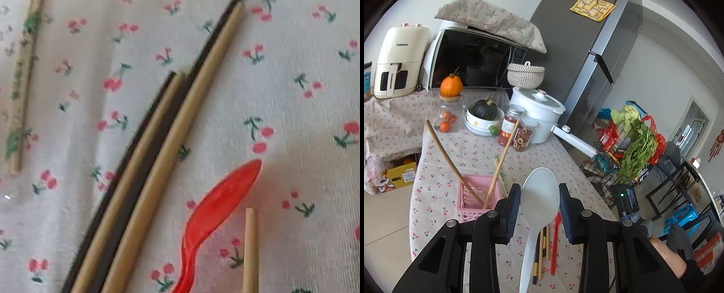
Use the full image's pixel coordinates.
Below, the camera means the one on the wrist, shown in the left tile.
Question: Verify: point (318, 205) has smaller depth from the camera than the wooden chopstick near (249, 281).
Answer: No.

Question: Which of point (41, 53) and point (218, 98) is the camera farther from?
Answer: Point (41, 53).

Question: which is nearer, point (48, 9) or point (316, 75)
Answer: Point (316, 75).

